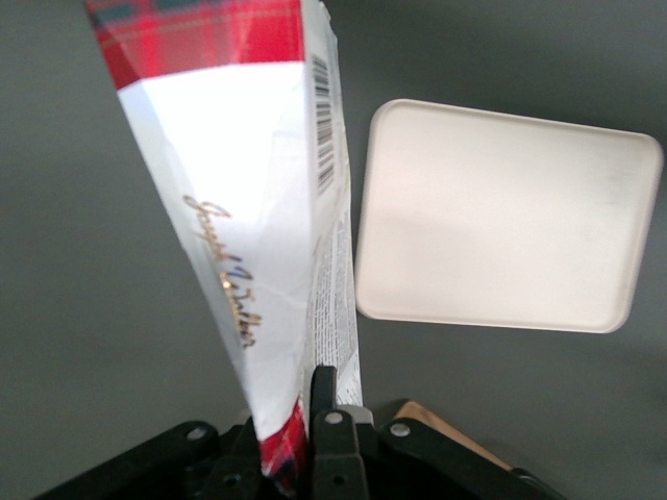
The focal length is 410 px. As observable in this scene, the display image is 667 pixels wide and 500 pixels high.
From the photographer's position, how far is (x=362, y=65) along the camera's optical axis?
0.454 meters

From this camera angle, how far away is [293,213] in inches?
3.01

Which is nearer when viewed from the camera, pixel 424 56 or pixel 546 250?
pixel 424 56

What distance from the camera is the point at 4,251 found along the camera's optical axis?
45.0 cm

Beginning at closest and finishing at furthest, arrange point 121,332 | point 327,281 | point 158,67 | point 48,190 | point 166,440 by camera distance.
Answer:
1. point 158,67
2. point 166,440
3. point 327,281
4. point 48,190
5. point 121,332

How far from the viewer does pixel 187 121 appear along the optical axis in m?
0.066

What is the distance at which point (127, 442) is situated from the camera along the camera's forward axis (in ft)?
1.661

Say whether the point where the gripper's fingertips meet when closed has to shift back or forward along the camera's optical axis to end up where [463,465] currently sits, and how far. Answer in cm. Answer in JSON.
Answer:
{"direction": "back", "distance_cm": 6.9}

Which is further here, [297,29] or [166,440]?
[166,440]

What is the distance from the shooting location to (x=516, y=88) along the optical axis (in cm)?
47.9

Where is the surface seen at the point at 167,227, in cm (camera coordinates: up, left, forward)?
(3.2, 19.5, 46.5)

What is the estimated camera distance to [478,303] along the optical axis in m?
0.522

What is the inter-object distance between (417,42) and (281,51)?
1.496ft

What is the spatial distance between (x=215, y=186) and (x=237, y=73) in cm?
1.9

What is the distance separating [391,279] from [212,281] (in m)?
0.438

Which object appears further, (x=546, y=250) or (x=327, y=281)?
(x=546, y=250)

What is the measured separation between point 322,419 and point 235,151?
3.20 inches

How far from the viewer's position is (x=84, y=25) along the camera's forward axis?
0.419m

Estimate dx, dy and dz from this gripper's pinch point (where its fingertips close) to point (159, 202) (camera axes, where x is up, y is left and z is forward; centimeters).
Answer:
(11.3, 18.9, 29.5)

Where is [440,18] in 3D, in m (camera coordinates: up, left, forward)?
(0.269, -0.118, 0.455)

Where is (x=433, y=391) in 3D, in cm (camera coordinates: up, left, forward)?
(-18.1, -12.9, 53.7)

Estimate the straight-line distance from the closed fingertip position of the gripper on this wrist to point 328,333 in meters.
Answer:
0.022

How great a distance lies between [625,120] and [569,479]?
19.81 inches

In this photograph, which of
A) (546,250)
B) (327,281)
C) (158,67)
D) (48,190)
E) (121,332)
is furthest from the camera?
(546,250)

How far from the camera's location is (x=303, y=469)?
104 mm

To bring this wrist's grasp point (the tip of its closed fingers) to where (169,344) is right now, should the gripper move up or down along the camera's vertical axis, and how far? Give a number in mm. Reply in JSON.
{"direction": "down", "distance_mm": 56}

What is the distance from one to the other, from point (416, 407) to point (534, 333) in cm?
18.6
